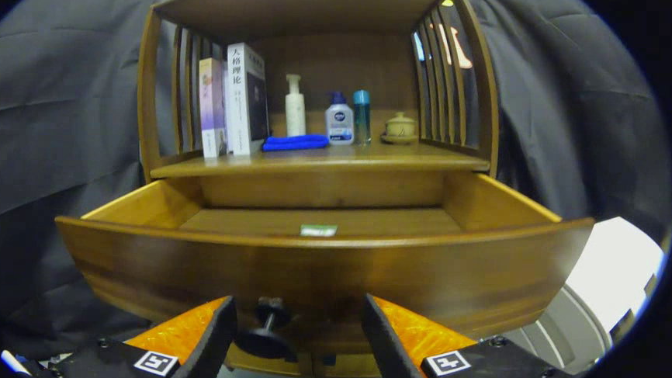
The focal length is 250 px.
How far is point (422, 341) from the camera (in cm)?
8.5
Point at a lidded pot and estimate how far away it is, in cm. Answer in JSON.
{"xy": [400, 127], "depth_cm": 52.0}
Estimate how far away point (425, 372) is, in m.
0.061
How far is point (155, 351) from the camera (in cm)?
7.1
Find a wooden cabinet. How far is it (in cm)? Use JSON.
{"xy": [314, 67], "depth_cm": 58.9}
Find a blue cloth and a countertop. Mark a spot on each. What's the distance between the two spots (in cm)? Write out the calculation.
Blue cloth: at (296, 142), depth ≈ 50.6 cm
Countertop: at (330, 158), depth ≈ 35.6 cm
Gap across the image ≈ 8.7 cm
Depth gap = 50.6 - 35.6 = 15.0 cm
Straight-line distance = sqrt(gap across the image^2 + depth gap^2) = sqrt(8.7^2 + 15.0^2) = 17.3 cm
